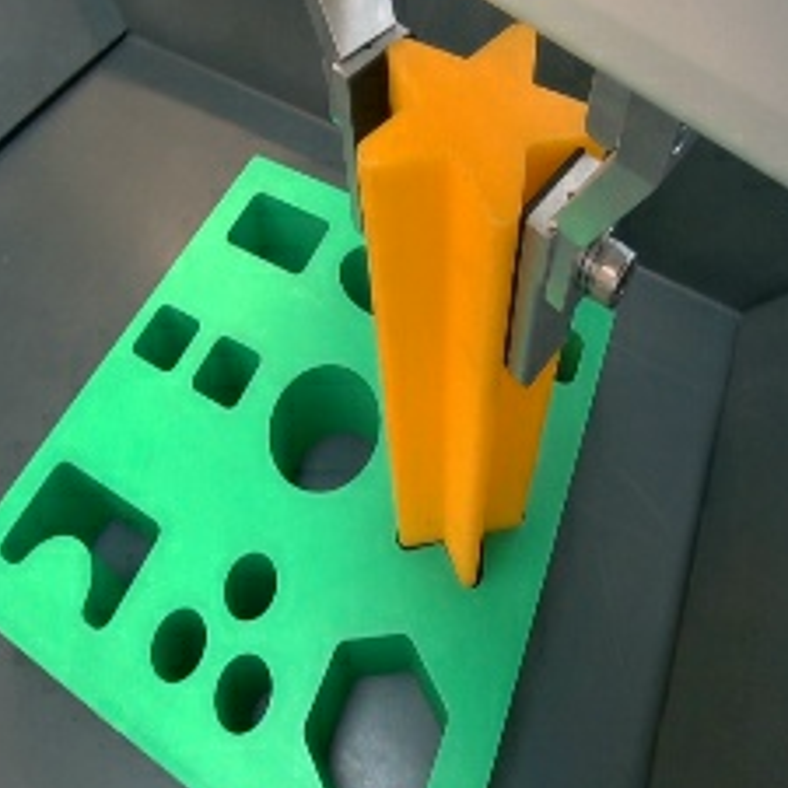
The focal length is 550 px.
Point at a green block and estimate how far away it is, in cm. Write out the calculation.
Location: (243, 604)
Opposite edges: (69, 410), (529, 618)
Apparent size = √((529 - 69)² + (618 - 410)²) = 505 px
True size ≈ 22.9 cm
Distance from the camera = focal length · true size / apparent size = 550 · 22.9 / 505 = 24.9 cm
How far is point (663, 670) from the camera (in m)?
0.260
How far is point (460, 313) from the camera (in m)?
0.140
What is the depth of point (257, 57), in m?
0.430
